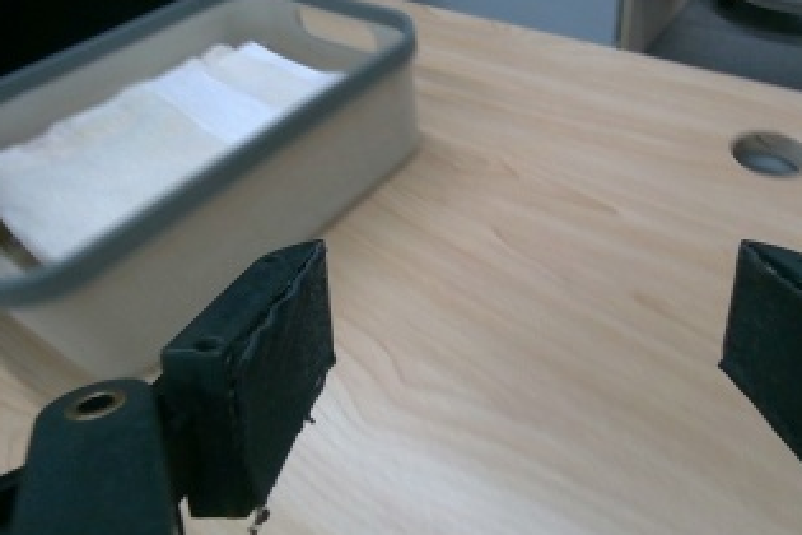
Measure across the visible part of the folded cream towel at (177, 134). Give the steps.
True span ≈ 20.3 cm
Edges: (2, 216), (318, 69)
Span in pixels = sqrt((318 - 2)^2 + (216 - 69)^2) = 349 px
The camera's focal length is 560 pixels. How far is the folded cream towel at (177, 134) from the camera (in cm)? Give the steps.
Distance = focal length * true span / span in pixels = 560 * 20.3 / 349 = 32.6 cm
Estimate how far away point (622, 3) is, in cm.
139.2
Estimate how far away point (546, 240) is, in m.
0.324
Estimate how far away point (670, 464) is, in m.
0.229
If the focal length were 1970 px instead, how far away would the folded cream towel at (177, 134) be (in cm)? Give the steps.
Distance = focal length * true span / span in pixels = 1970 * 20.3 / 349 = 114.6 cm
